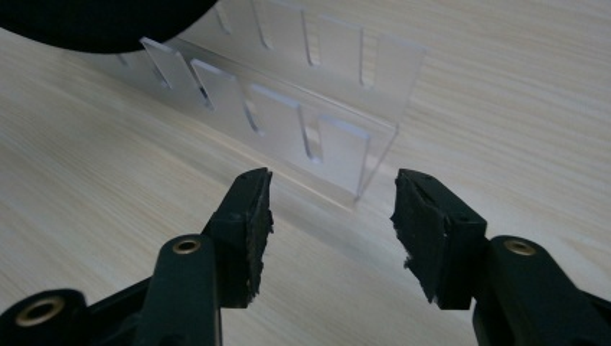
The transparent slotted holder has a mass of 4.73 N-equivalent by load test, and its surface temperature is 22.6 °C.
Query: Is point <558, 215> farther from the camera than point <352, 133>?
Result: yes
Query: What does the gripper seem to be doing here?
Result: It seems to be approaching the clear slotted object with its jaws open.
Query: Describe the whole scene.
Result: Two black gripper jaws with worn, ragged pads are open above a light tabletop. Ahead of them is a clear plastic holder with slots along both sides, and a dark, rounded object shows at the upper left.
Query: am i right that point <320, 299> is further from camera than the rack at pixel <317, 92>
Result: no
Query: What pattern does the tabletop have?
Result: Pale, streaky wood grain
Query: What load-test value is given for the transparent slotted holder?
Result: 4.73 N-equivalent
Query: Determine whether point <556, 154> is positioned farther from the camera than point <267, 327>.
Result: yes
